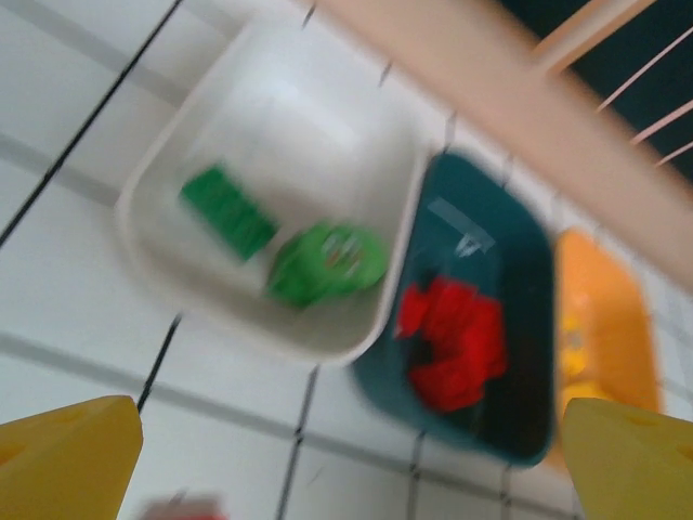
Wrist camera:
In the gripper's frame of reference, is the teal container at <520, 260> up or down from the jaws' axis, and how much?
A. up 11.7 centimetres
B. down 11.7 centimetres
B
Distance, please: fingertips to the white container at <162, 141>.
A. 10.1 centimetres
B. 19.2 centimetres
B
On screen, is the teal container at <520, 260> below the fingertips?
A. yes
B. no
B
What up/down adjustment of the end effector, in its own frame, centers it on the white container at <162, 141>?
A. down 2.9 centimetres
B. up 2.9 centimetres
B
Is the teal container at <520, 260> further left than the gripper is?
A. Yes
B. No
B
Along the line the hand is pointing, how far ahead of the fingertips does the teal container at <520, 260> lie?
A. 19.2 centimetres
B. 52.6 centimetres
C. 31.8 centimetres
C
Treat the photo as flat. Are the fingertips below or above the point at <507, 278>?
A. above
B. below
B
